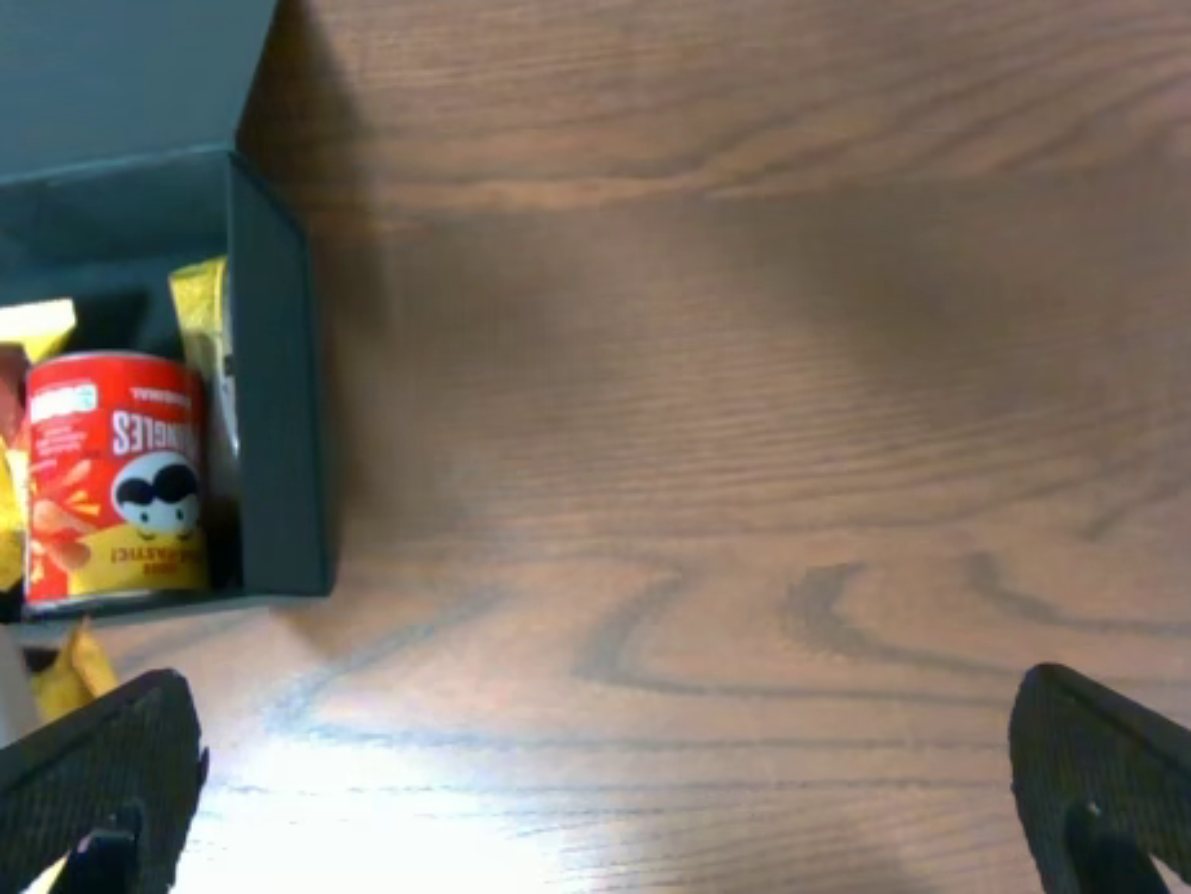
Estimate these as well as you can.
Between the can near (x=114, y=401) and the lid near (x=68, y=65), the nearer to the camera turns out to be the can.
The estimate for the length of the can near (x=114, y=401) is 9.6 centimeters.
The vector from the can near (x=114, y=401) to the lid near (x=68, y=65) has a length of 17.5 centimeters.
